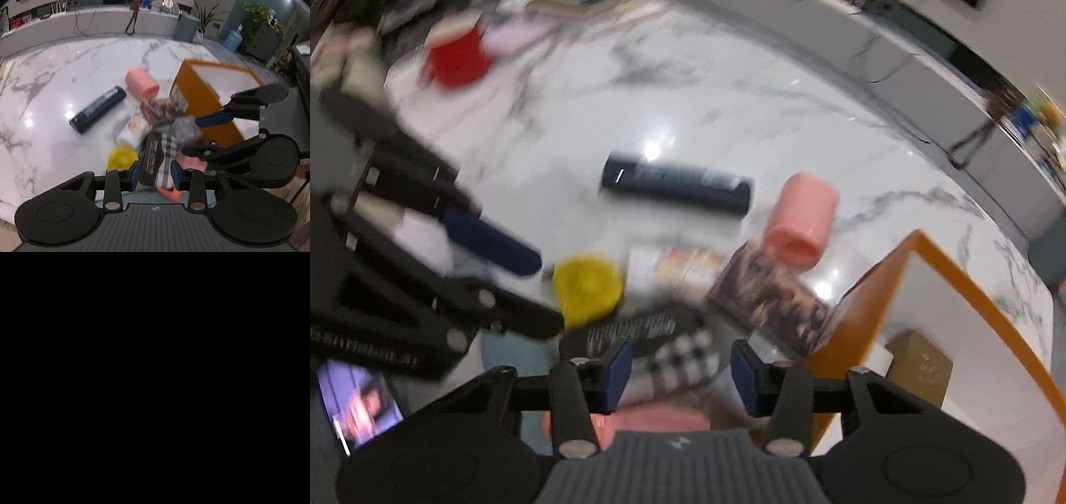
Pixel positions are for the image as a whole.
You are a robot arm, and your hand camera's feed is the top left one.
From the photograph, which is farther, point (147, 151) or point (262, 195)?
point (147, 151)

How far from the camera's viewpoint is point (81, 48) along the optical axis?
42.8cm

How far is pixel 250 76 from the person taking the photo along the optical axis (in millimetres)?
397

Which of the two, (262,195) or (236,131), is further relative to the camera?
(236,131)

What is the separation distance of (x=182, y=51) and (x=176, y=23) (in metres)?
1.427

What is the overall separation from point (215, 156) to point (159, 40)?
621mm

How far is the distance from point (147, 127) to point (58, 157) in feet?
0.602

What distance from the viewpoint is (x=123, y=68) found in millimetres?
402

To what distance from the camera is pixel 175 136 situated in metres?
0.291

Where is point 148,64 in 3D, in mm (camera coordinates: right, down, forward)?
(-23, -213, 442)

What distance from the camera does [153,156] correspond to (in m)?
0.247

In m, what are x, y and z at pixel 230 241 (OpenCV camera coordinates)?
(0.028, 0.041, 0.036)

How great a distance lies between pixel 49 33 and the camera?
101.3 centimetres

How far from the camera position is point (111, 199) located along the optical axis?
6.4cm

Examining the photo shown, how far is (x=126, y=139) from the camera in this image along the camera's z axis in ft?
0.810

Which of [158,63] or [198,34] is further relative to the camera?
[198,34]

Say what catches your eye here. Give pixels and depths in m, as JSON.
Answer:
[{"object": "pink cylinder", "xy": [141, 84], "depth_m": 0.306}, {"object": "white packet", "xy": [133, 128], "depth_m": 0.267}, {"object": "orange box", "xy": [203, 101], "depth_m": 0.260}, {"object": "dark blue tube", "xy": [97, 109], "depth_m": 0.266}, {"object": "picture card", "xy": [161, 109], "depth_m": 0.298}]

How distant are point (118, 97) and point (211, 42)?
99.64 inches
